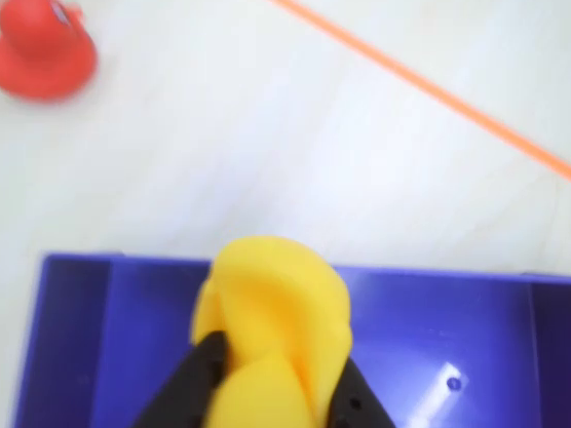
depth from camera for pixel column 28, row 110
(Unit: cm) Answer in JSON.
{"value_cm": 22.9}

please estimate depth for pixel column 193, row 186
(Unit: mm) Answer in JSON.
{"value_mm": 220}

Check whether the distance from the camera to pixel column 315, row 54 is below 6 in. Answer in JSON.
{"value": false}

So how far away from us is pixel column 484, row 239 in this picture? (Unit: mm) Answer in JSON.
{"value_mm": 222}

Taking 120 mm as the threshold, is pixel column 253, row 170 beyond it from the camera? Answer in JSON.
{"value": true}

